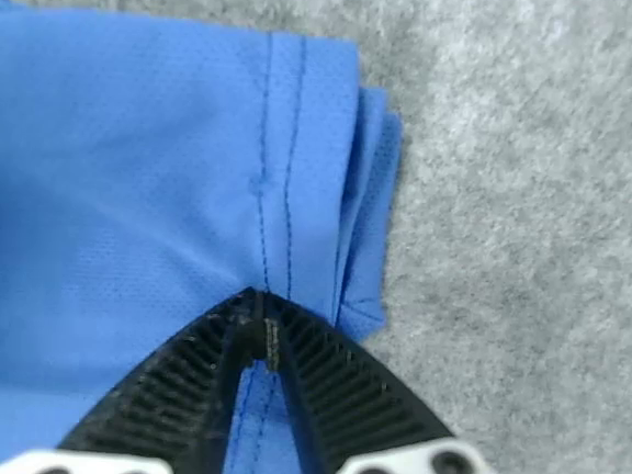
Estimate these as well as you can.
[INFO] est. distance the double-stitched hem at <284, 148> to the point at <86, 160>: 4.5 cm
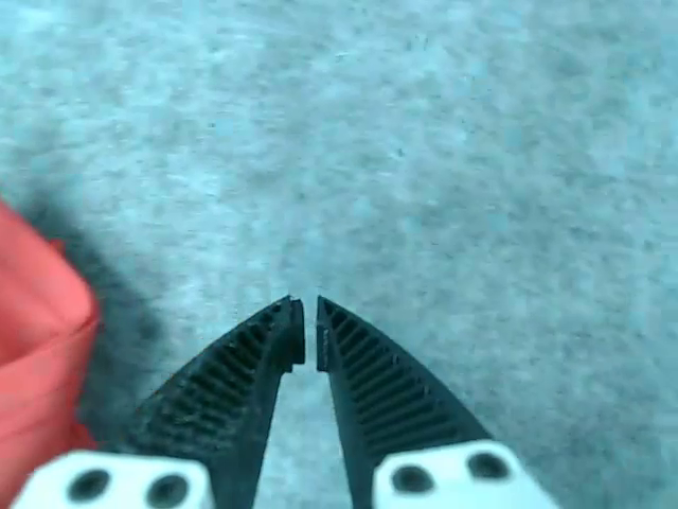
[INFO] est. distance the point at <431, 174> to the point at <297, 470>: 10.0 cm
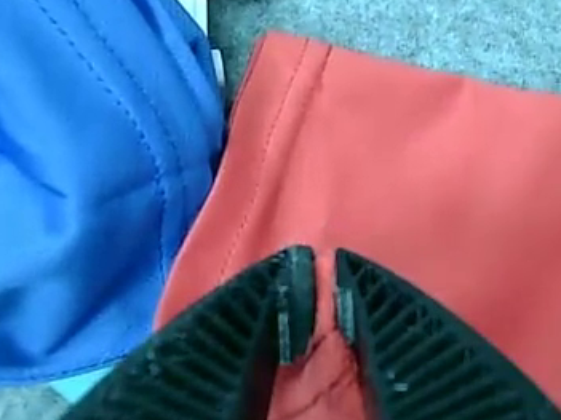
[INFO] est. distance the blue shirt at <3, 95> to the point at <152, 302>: 6.1 cm
